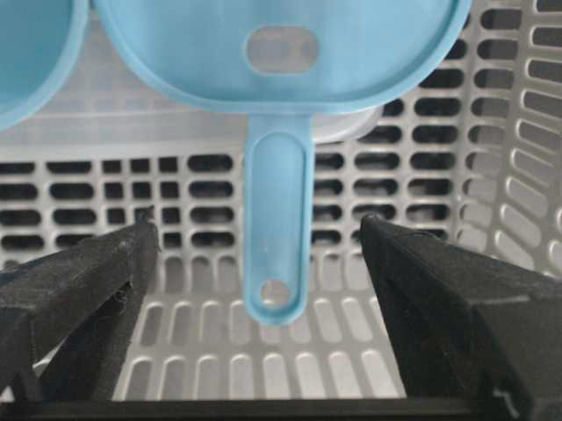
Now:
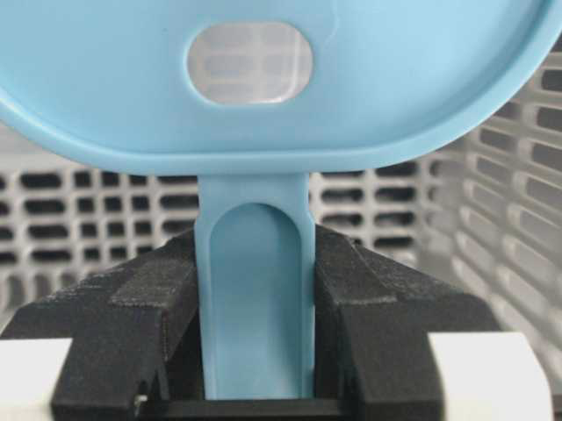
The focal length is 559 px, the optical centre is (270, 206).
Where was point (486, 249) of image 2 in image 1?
[527, 253]
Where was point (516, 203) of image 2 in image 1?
out of view
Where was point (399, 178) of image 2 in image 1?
[438, 172]
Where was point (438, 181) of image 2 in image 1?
[478, 177]
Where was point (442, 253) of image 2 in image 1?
[477, 250]
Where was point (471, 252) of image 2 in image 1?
[510, 253]
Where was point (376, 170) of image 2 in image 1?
[413, 163]
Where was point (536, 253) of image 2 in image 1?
out of view
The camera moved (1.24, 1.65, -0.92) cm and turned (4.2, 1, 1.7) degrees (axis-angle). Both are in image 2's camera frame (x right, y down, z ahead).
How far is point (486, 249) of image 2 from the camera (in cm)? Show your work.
Match in image 1: (527, 253)
Lens distortion: small
With the camera's turn undone = (527, 253) rotated by (-4.2, -1, -1.7) degrees = (519, 287)
Shift in y = 287 - 249 = 38 px
Pixels from centre = 287 - 206 = 81 px
Depth = (focal length * move down - pixels from centre * move ahead) / shift = (559 * 1.65 - 81 * (-0.92)) / 38 = (922.35 - (-74.52)) / 38 = 996.87 / 38 = 26.2 cm
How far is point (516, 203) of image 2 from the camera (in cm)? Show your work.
Match in image 1: out of view, so can't triangulate
Depth by eye ≈ 24.5 cm
